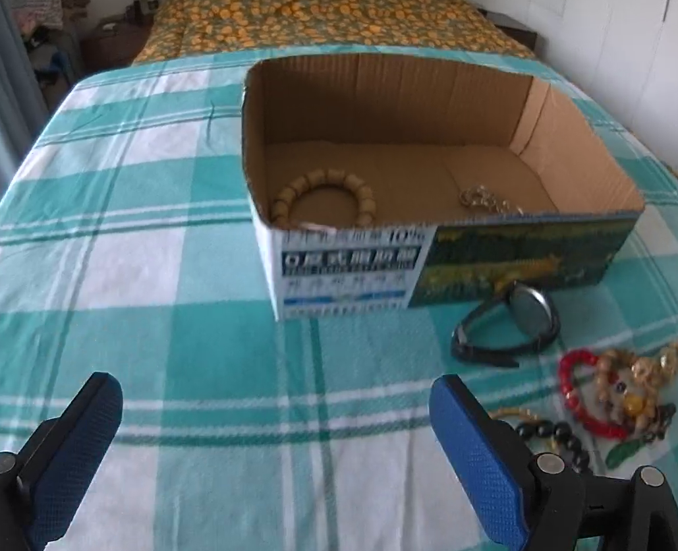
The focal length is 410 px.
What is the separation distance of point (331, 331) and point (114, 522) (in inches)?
6.86

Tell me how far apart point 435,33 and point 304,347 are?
72.94 inches

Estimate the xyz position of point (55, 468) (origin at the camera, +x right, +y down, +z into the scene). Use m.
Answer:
(-0.056, 0.041, 0.062)

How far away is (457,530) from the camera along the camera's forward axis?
0.596ft

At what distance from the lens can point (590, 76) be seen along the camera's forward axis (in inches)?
75.95

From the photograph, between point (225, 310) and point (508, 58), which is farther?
point (508, 58)

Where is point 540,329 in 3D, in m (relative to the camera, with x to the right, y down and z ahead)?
(0.136, 0.036, 0.248)

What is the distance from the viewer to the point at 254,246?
29.8cm

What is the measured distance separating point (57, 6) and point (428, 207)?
7.145ft

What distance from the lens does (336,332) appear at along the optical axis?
25.7 cm

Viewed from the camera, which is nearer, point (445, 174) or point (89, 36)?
point (445, 174)

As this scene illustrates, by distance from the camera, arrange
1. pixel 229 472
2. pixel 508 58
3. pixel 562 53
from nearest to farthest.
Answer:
pixel 229 472 < pixel 508 58 < pixel 562 53

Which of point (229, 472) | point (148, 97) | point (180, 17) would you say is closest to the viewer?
point (229, 472)

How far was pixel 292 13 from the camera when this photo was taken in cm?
158.8

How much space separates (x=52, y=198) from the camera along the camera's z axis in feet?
1.043

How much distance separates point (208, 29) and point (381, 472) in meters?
1.829

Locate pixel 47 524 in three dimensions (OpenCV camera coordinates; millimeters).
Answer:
(-55, 51, 54)

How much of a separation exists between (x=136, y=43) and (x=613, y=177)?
2.308 meters

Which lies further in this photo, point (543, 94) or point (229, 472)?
point (543, 94)

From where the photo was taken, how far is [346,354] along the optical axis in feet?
0.811

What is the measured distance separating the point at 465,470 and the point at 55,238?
34.5cm

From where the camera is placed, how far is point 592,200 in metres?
0.310

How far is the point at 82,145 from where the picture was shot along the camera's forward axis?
15.03 inches
